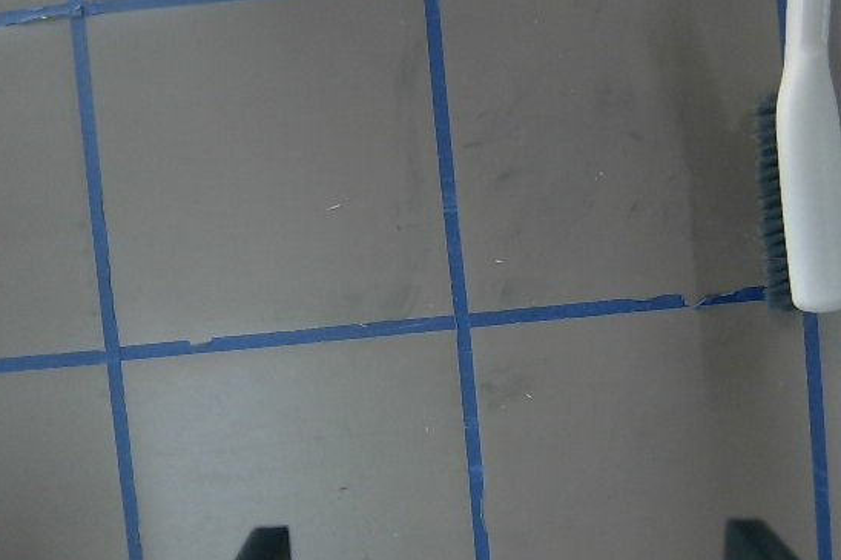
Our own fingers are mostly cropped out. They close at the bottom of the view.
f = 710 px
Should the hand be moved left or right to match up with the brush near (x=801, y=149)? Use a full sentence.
From the hand's current position, the brush near (x=801, y=149) is to the right.
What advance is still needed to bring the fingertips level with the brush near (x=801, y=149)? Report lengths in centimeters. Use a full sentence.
Only counting the approach direction, the brush near (x=801, y=149) is forward of the fingertip plane by 27.8 centimeters.
